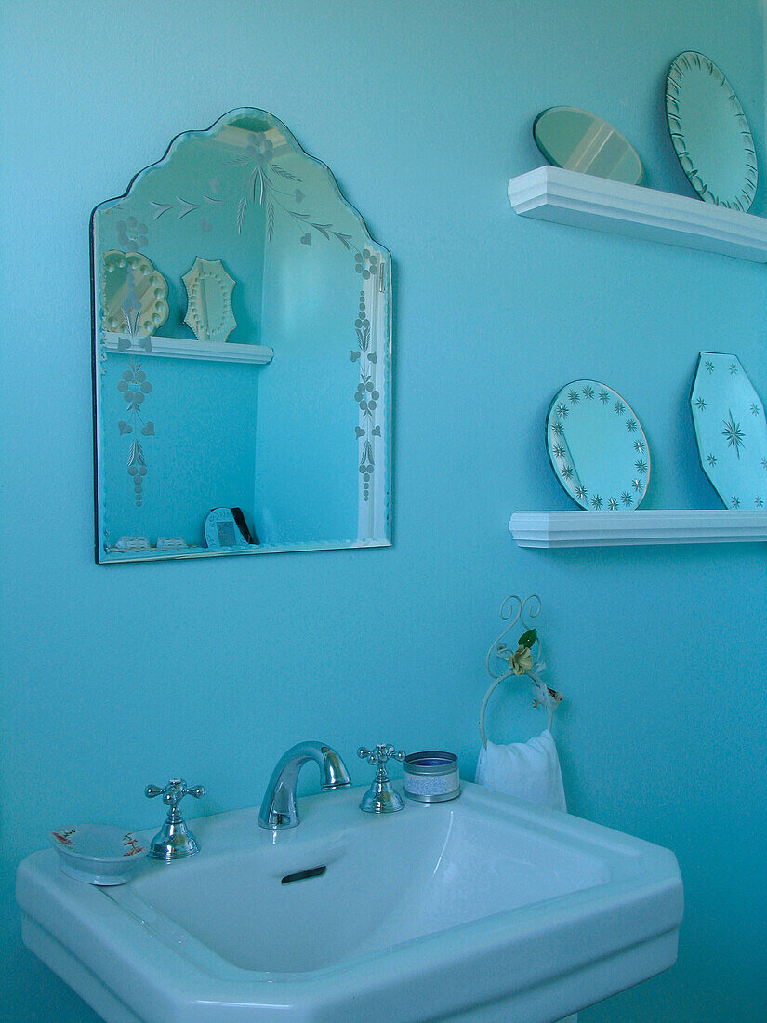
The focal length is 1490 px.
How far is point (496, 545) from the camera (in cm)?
180.1
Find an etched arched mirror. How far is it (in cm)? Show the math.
Position in the image: (238, 353)
Edges: (235, 111), (244, 552)
Size in the image = √((244 − 235)² + (552 − 111)²) = 441 px
Real size ≈ 47.2 cm
Depth = focal length × real size ÷ size in the image = 1490 × 47.2 ÷ 441 = 159.5 cm
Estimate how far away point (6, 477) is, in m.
1.466
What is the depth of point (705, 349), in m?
2.038
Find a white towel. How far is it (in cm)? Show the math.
Position in the image: (523, 770)
Edges: (480, 757), (561, 781)
Size in the image = √((561 − 480)² + (781 − 757)²) = 84 px
Real size ≈ 9.9 cm
Depth = focal length × real size ÷ size in the image = 1490 × 9.9 ÷ 84 = 175.6 cm
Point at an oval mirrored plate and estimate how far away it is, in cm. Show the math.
Position in the image: (711, 132)
Edges: (682, 54), (737, 207)
Size in the image = √((737 − 682)² + (207 − 54)²) = 163 px
Real size ≈ 22.0 cm
Depth = focal length × real size ÷ size in the image = 1490 × 22.0 ÷ 163 = 201.1 cm
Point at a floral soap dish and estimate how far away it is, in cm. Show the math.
Position in the image: (98, 853)
Edges: (51, 844), (140, 859)
Size in the image = √((140 − 51)² + (859 − 844)²) = 90 px
Real size ≈ 8.6 cm
Depth = focal length × real size ÷ size in the image = 1490 × 8.6 ÷ 90 = 142.4 cm
